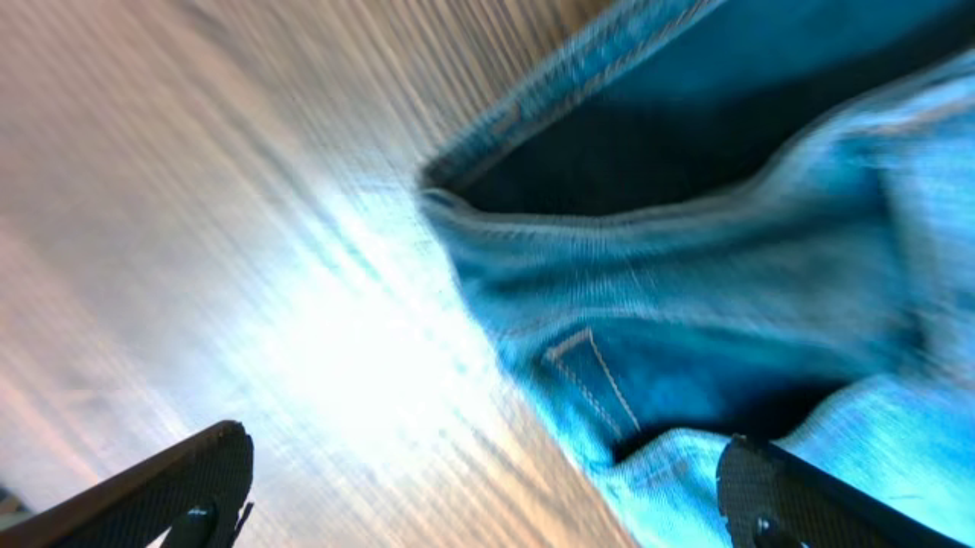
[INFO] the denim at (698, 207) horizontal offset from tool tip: Right: 5.1cm.
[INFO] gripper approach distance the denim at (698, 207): 4.3cm.
